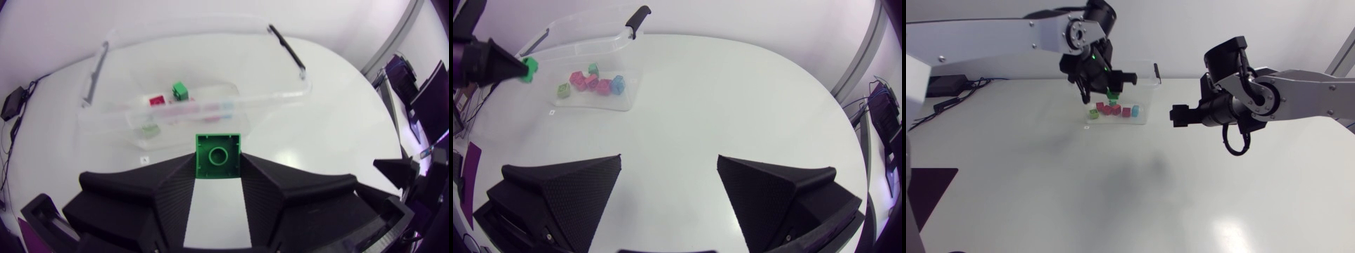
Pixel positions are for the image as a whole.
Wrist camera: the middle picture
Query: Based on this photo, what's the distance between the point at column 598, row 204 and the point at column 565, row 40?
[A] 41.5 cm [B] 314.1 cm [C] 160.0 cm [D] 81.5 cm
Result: [A]
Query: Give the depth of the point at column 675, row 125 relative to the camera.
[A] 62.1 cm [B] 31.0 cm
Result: [B]
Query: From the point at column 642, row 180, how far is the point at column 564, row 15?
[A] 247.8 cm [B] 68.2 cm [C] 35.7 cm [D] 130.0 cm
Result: [B]
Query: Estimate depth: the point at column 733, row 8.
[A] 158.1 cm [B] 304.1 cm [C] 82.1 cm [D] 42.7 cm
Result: [D]
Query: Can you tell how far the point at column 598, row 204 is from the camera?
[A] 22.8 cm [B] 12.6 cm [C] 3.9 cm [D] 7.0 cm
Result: [D]
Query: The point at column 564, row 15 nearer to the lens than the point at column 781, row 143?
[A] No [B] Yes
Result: [A]
